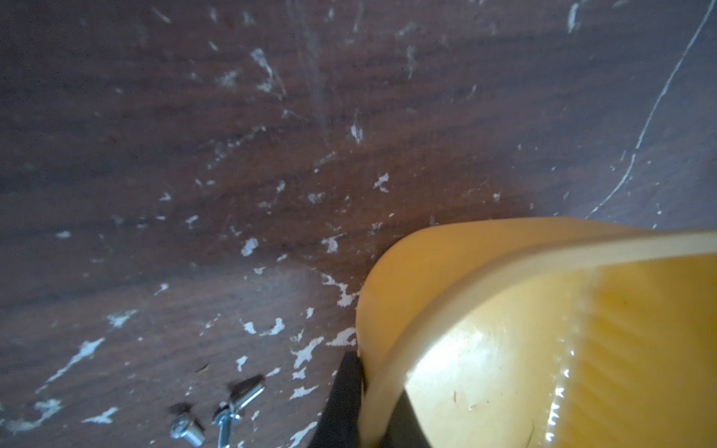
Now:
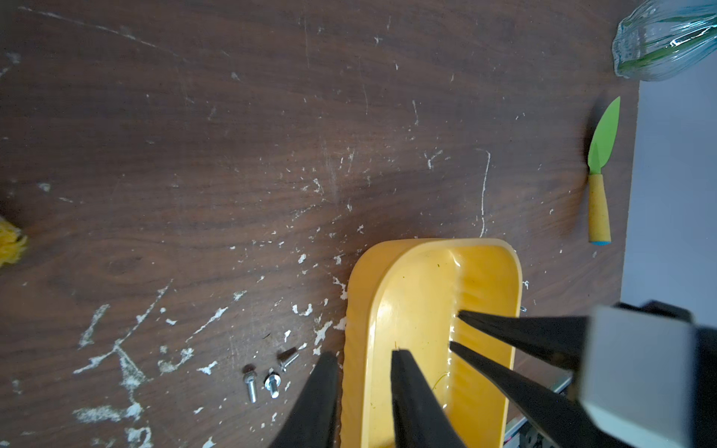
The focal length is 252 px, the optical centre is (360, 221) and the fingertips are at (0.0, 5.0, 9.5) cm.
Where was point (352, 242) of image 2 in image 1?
[362, 211]
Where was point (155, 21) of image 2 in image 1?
out of view
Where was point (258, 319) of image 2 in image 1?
[177, 349]
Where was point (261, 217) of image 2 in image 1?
[116, 159]
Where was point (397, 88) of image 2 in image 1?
out of view
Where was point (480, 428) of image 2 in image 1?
out of view
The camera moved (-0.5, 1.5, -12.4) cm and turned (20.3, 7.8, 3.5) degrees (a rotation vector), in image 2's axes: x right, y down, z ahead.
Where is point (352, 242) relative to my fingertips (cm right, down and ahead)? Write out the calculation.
In image 1: (362, 211)
Lens distortion: small
With the camera's turn undone = (362, 211) rotated by (-20.3, -7.8, -3.5) degrees = (329, 304)
Parallax in y = 304 − 242 = 62 px
Pixels from centre = 304 − 221 = 83 px
Depth = (focal length × move down − pixels from centre × move ahead) / parallax = (252 × 1.5 − 83 × (-12.4)) / 62 = (378 − (-1029.2)) / 62 = 1407.2 / 62 = 22.7 cm
Right of the camera = (x − centre x) × depth / focal length = (352 − 360) × 22.7 / 252 = -0.7 cm
Down from the camera = (y − centre y) × depth / focal length = (242 − 221) × 22.7 / 252 = 1.9 cm
Offset = (right, down, depth) − fingertips = (-0.7, 1.9, 22.7) − (0.0, 5.0, 9.5) = (-0.7, -3.1, 13.2) cm
Between the fingers? no
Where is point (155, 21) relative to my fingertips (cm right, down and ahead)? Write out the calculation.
In image 1: out of view, so can't triangulate
Estimated depth ≈ 14.7 cm
Right of the camera ≈ -12.0 cm
Down from the camera ≈ -11.0 cm
Offset = (right, down, depth) − fingertips = (-12.0, -11.0, 14.7) − (0.0, 5.0, 9.5) = (-12.0, -16.0, 5.2) cm
Between the fingers? no
